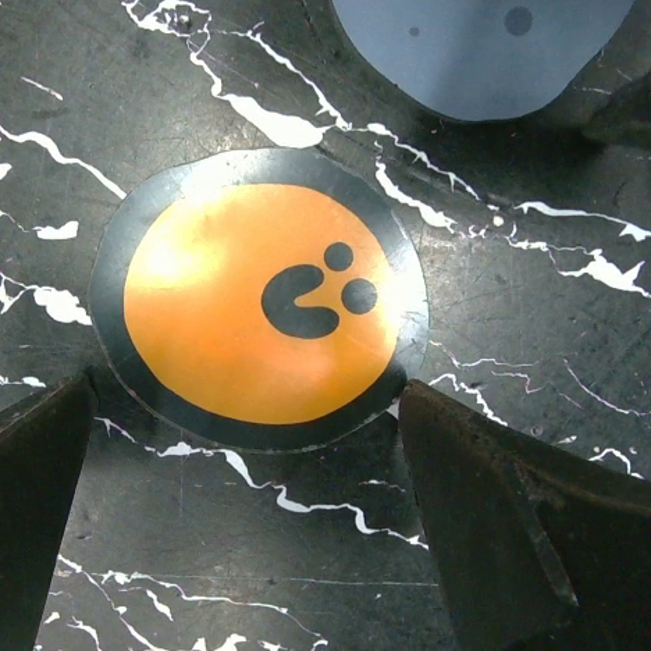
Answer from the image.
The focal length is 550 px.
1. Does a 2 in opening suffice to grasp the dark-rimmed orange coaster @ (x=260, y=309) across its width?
no
